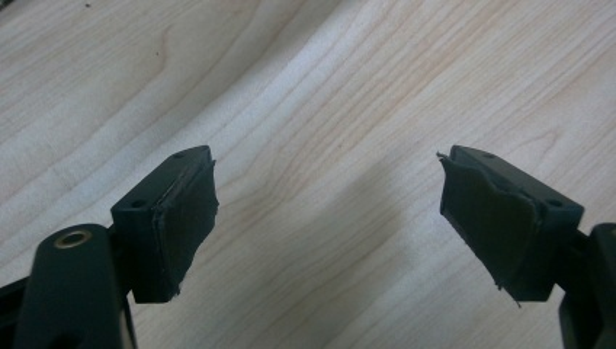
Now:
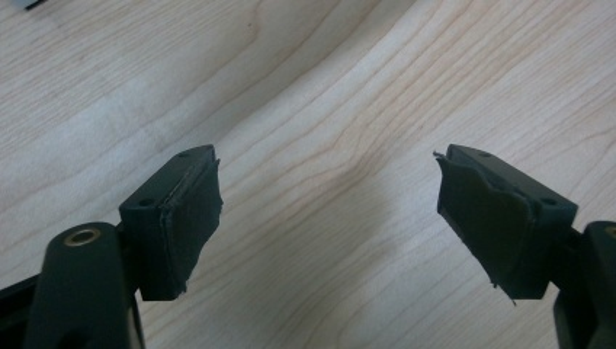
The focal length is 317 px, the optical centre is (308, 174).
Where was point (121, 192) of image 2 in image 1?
[29, 235]
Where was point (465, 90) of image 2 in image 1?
[386, 103]
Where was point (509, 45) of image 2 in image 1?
[432, 52]
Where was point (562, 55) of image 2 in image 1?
[491, 59]
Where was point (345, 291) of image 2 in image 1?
[263, 324]
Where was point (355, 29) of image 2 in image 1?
[266, 49]
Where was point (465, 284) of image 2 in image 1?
[393, 309]
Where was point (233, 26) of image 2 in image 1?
[140, 57]
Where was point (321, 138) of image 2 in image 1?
[234, 165]
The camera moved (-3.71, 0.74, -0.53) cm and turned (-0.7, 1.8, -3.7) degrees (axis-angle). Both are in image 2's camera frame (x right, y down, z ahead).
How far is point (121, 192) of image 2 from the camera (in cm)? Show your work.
In image 1: (29, 235)
Lens distortion: small
Corrected for the turn = (29, 235) rotated by (0.7, -1.8, 3.7) degrees = (8, 214)
Parallax in x = 8 - 121 = -113 px
Pixels from centre = 8 - 308 = -300 px
Depth = (focal length · move right - pixels from centre · move ahead) / parallax = (317 · (-3.71) - (-300) · (-0.53)) / (-113) = (-1176.07 - 159) / (-113) = -1335.07 / (-113) = 11.8 cm
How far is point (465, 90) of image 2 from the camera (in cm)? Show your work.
In image 1: (386, 103)
Lens distortion: small
Corrected for the turn = (386, 103) rotated by (0.7, -1.8, 3.7) degrees = (380, 104)
Parallax in x = 380 - 465 = -85 px
Pixels from centre = 380 - 308 = 72 px
Depth = (focal length · move right - pixels from centre · move ahead) / parallax = (317 · (-3.71) - 72 · (-0.53)) / (-85) = (-1176.07 - (-38.16)) / (-85) = -1137.91 / (-85) = 13.4 cm
